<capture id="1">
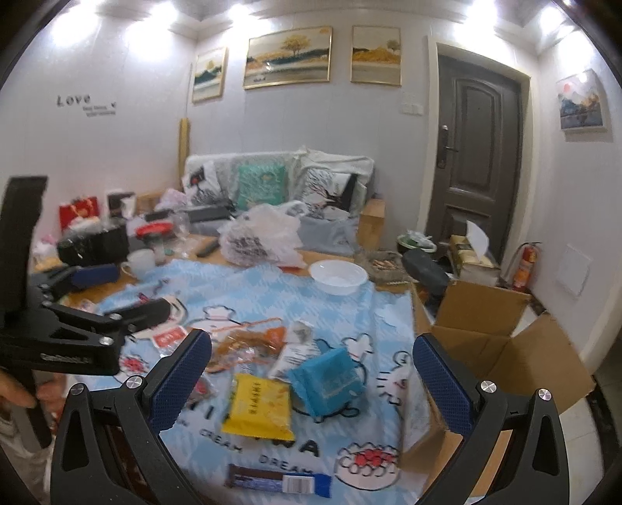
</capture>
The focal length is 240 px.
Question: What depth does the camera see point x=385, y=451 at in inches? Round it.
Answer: 8 inches

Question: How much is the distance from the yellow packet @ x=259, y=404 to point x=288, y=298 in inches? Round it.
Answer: 12 inches

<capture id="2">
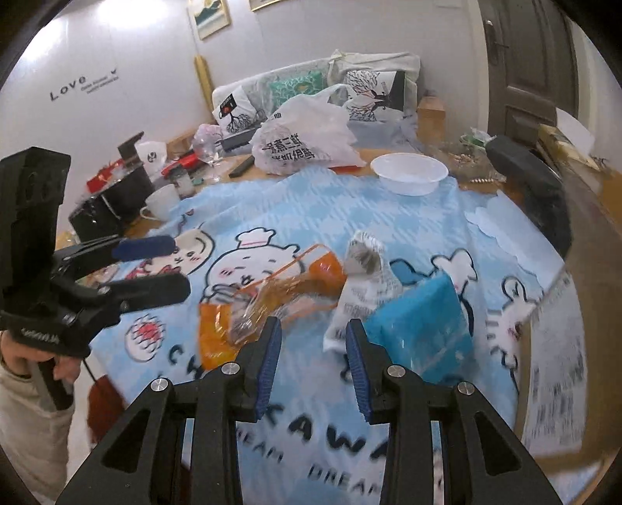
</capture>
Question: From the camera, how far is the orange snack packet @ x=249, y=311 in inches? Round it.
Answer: 10 inches

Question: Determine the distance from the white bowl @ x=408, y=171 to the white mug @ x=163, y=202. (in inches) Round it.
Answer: 20 inches

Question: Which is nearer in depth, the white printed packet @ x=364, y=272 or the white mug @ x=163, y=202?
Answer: the white printed packet

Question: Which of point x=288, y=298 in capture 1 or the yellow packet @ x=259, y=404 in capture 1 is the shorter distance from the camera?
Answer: the yellow packet @ x=259, y=404 in capture 1

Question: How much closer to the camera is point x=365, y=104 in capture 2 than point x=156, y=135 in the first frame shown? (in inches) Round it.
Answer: 19 inches

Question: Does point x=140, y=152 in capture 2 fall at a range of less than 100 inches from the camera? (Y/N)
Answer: Y

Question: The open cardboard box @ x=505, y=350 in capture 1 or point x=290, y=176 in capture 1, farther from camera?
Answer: point x=290, y=176 in capture 1

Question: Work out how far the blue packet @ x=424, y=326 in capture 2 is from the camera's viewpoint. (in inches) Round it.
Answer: 6 inches

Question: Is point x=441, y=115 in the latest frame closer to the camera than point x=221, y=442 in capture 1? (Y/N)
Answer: N

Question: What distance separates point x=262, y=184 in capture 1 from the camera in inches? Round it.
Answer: 68 inches

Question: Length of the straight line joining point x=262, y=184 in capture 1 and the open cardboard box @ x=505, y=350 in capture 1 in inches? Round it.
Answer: 70 inches

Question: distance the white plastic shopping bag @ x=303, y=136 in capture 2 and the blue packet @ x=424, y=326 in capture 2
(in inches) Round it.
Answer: 15 inches

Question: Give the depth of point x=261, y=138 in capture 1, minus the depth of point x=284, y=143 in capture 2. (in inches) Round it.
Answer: 55 inches

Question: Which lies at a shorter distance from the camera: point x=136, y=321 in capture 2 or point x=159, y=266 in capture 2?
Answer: point x=136, y=321 in capture 2

